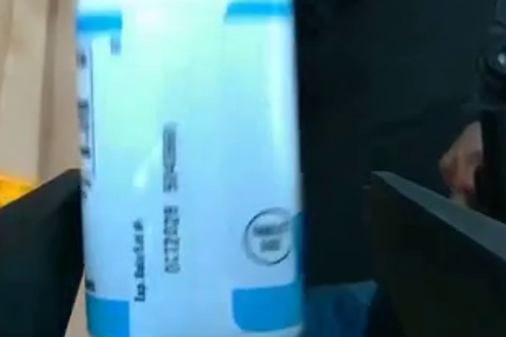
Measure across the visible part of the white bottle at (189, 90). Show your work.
True size ≈ 3.5 cm
Opposite edges: (80, 94), (295, 87)
Size in the image = √((295 − 80)² + (94 − 87)²) = 215 px
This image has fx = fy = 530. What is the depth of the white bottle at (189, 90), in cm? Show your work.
Depth = focal length × true size ÷ size in the image = 530 × 3.5 ÷ 215 = 8.6 cm
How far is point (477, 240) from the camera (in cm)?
7.5
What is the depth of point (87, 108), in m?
0.086
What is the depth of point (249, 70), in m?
0.083
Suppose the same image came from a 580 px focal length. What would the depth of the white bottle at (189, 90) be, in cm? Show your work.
Depth = focal length × true size ÷ size in the image = 580 × 3.5 ÷ 215 = 9.4 cm
